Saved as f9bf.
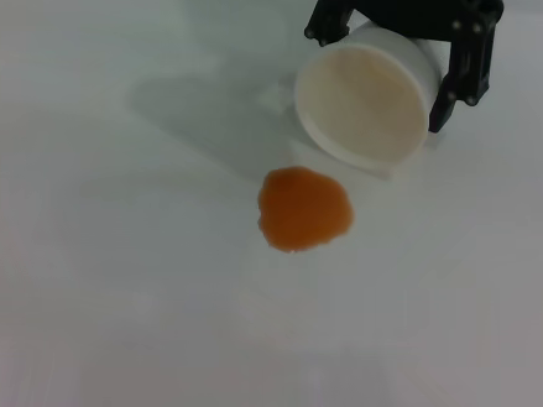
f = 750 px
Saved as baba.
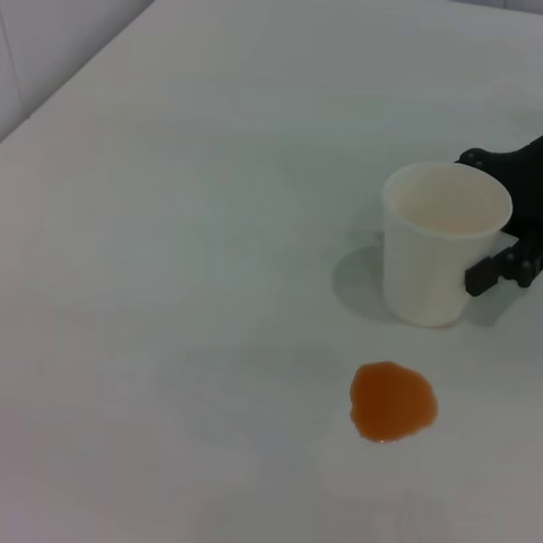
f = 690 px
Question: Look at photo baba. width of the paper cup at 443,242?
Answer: 2.5 in

